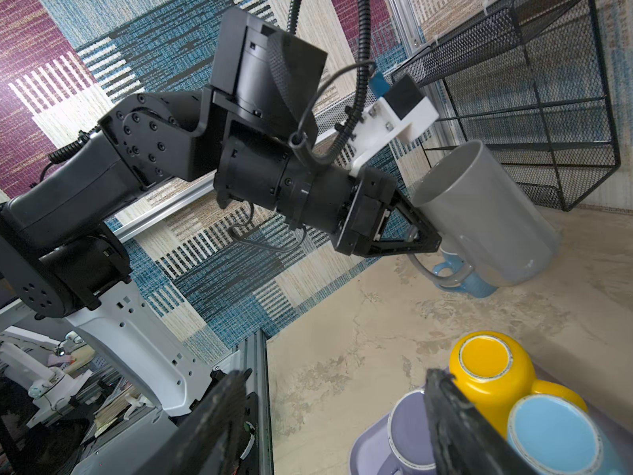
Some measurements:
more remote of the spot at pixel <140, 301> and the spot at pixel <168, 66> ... the spot at pixel <168, 66>
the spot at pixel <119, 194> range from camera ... 23.6 cm
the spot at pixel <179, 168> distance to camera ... 20.9 cm
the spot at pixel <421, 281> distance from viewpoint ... 57.2 cm
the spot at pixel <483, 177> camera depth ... 20.5 cm
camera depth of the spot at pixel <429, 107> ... 21.8 cm
